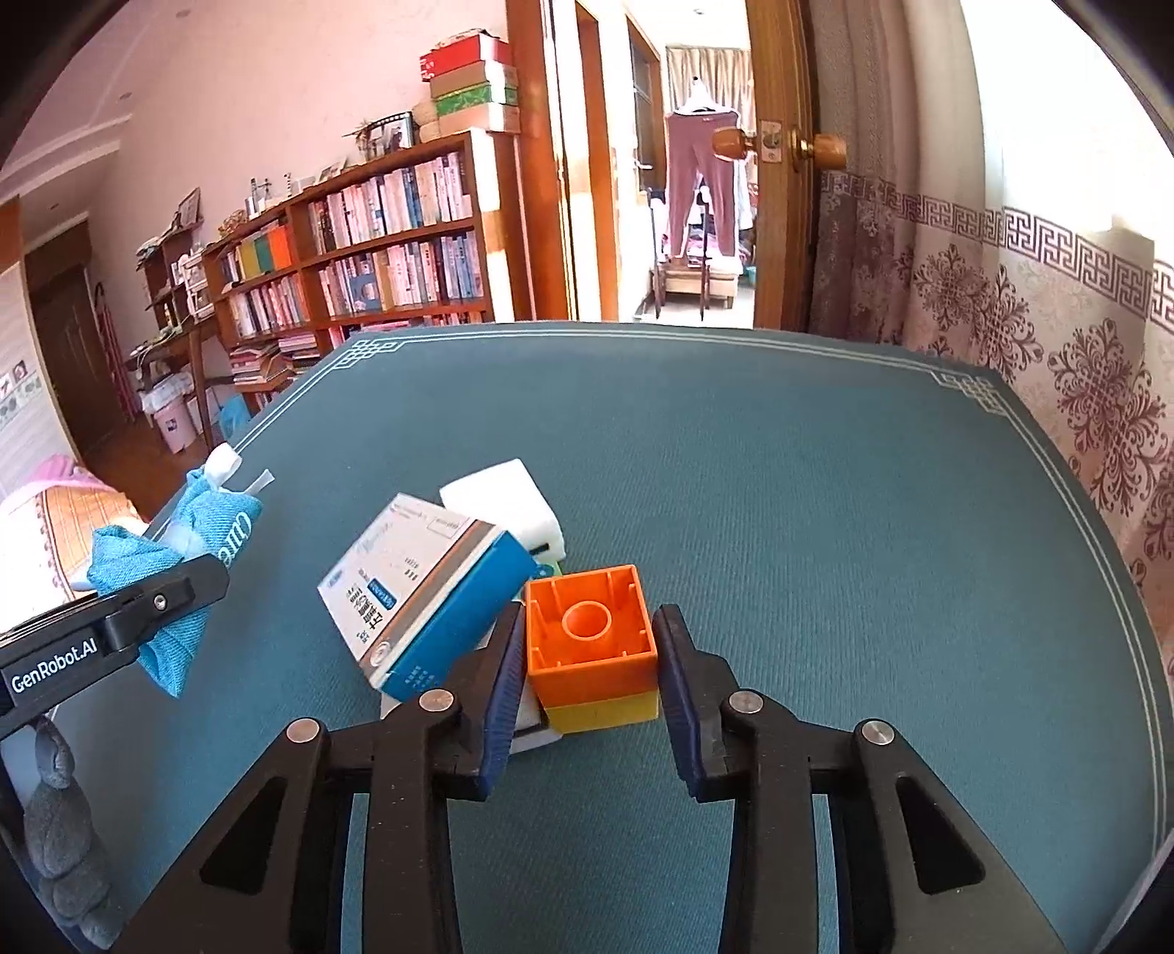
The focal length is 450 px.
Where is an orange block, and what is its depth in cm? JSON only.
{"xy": [588, 630], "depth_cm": 11.5}
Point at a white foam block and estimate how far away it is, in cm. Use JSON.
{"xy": [503, 494], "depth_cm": 20.6}
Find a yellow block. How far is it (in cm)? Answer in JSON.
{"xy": [642, 707], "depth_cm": 11.5}
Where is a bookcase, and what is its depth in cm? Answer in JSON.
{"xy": [283, 266], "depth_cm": 133.0}
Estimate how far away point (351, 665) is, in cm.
17.3
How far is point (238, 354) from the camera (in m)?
1.606
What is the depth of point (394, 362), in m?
0.419
